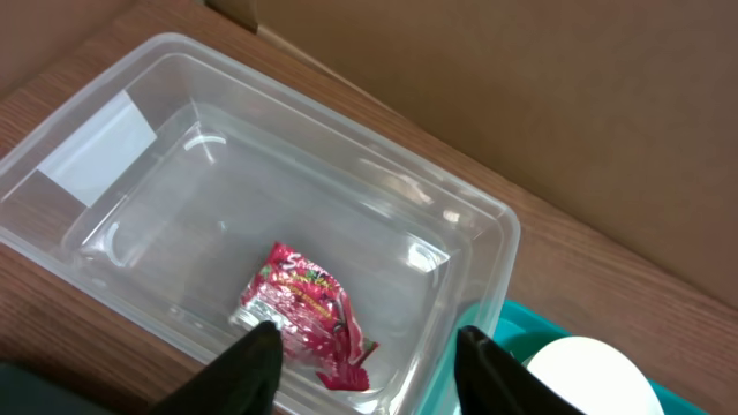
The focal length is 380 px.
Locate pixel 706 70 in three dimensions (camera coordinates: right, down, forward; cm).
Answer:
(21.3, -8.7, 23.5)

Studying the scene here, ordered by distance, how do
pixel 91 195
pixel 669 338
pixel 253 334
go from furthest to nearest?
pixel 669 338 → pixel 91 195 → pixel 253 334

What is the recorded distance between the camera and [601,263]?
38.9 centimetres

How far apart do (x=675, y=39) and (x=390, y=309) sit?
28.0cm

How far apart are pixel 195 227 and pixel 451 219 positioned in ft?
0.745

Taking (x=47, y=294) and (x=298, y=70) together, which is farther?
(x=298, y=70)

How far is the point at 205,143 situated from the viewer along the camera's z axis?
1.215 feet

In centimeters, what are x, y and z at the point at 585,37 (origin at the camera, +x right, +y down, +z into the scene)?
(14.8, -11.8, 25.6)

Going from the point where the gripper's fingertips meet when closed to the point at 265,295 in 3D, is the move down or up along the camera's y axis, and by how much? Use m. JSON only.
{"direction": "down", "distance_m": 0.034}

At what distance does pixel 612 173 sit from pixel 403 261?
205 mm

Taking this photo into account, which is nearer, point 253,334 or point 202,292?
point 253,334

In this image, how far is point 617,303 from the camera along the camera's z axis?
374 millimetres

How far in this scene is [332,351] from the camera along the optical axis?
287 millimetres

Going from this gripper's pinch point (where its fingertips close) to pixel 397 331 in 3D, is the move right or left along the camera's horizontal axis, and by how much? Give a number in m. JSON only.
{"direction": "right", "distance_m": 0.025}

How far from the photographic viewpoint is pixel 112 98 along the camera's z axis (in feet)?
0.922

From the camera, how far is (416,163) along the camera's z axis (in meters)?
0.282

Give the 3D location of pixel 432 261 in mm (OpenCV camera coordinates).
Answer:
(60, 50, 358)

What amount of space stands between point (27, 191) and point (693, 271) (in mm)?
588

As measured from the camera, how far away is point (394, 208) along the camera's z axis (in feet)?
1.173

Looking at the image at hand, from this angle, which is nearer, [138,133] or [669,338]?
[138,133]

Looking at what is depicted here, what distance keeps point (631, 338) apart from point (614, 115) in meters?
0.221

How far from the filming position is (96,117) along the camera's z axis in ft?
0.903

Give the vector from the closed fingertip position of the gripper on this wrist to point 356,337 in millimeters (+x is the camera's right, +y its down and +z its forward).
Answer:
(-10, 68, 201)

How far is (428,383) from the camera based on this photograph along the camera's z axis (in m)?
0.303

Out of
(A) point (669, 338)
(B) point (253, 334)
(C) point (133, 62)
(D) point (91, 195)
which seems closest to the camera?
(B) point (253, 334)

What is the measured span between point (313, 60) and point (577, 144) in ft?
0.958

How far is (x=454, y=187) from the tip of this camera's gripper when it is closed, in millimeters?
200
